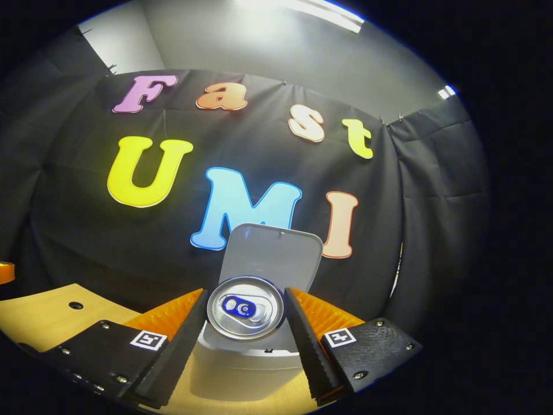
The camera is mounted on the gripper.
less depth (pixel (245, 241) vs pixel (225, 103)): Pixel (245, 241)
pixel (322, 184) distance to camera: 66 cm
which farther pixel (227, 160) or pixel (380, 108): Pixel (380, 108)
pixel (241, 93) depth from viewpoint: 64 cm
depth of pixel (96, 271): 36 cm
